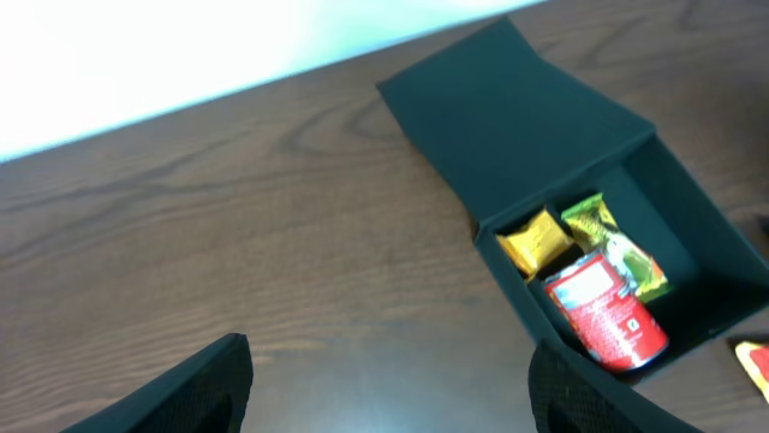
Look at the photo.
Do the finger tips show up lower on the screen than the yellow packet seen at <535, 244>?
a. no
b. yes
b
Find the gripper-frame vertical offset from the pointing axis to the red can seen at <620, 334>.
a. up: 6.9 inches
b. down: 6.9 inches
b
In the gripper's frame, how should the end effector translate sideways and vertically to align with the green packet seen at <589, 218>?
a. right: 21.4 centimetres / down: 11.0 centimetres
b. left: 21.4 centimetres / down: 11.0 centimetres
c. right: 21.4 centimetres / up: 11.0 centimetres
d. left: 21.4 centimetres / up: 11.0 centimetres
a
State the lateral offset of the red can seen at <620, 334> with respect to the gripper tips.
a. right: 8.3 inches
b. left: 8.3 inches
a
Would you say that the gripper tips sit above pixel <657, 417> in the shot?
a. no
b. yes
b
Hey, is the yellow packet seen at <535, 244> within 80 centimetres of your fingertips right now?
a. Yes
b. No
a
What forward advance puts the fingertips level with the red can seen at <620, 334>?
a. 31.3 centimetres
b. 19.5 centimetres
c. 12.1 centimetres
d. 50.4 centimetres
b
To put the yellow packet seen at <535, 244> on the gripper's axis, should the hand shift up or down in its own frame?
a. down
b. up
a
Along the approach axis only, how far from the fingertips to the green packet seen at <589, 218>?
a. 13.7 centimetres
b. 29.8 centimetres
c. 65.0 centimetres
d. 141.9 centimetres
b
